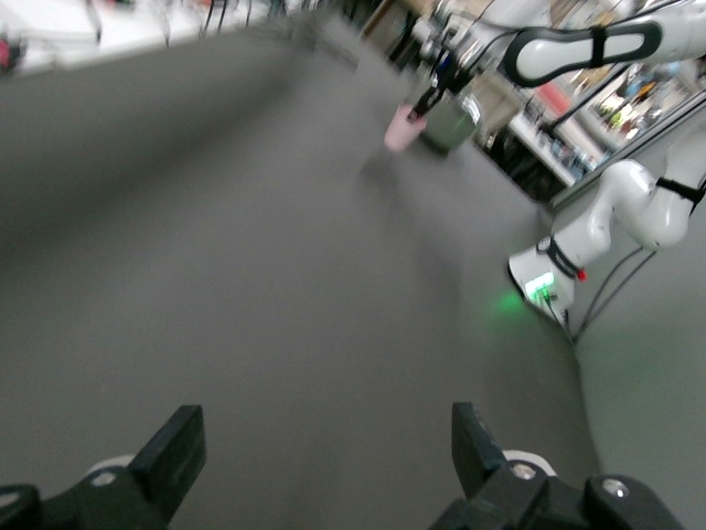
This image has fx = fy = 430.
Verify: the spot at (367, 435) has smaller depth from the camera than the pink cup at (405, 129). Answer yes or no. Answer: Yes.
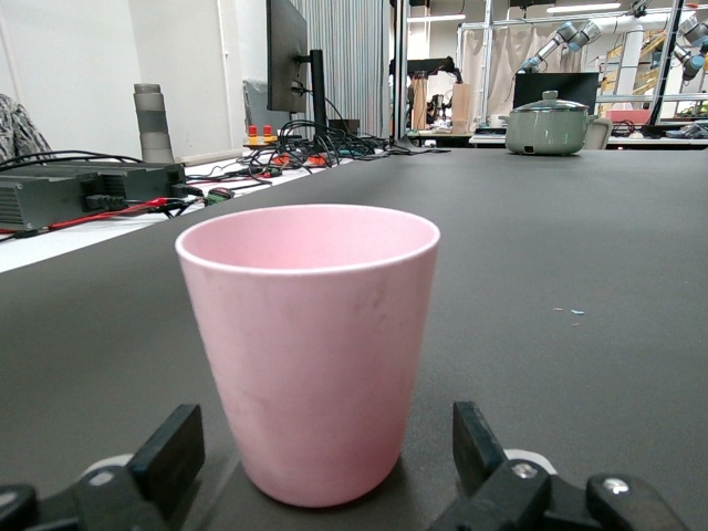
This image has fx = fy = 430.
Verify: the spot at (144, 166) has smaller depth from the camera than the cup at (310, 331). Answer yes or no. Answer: No.
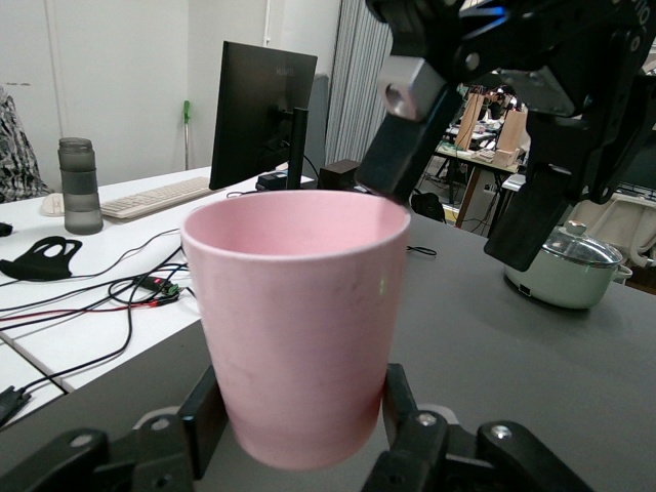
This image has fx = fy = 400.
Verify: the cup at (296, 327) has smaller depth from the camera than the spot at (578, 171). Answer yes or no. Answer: Yes.
